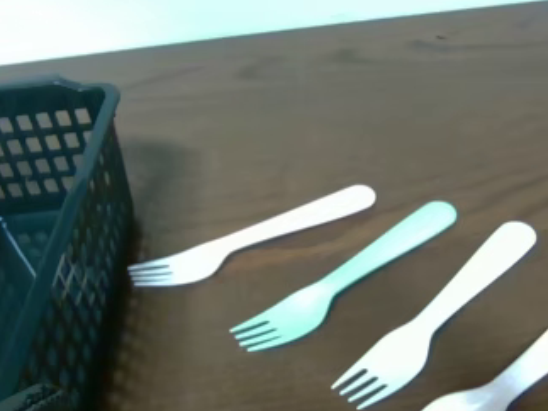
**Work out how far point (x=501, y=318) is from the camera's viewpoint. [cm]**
27 centimetres

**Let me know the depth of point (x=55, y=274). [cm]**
23 centimetres

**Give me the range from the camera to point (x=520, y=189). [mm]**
350 millimetres

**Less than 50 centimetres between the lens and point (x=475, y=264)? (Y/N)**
Y

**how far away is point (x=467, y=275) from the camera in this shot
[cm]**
30 centimetres

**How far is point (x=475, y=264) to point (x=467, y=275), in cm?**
1 centimetre

